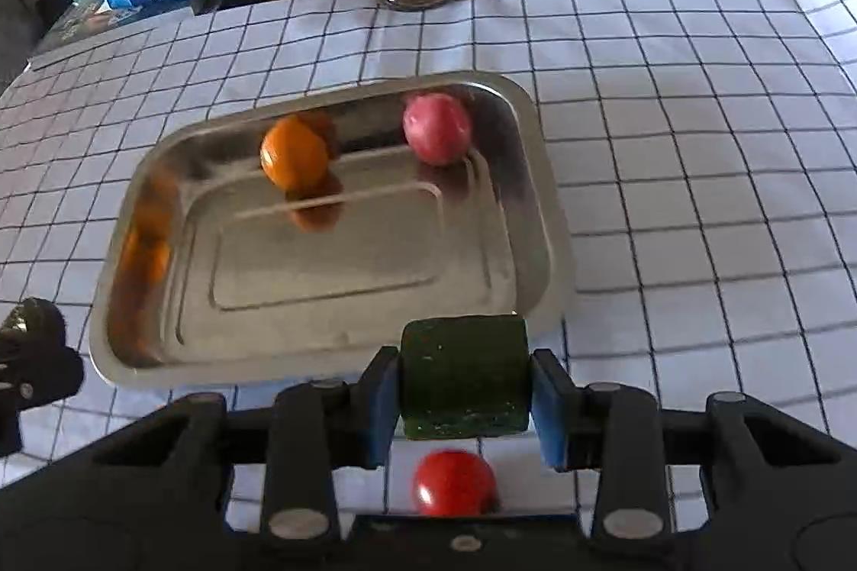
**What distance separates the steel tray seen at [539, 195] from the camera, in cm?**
approx. 28.1 cm

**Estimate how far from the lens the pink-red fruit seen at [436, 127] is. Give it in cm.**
approx. 31.5 cm

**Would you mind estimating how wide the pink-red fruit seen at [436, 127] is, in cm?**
approx. 3.9 cm

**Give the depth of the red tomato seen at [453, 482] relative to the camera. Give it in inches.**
approx. 8.1 in

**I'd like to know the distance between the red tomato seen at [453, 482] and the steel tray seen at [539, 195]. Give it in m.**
approx. 0.143 m

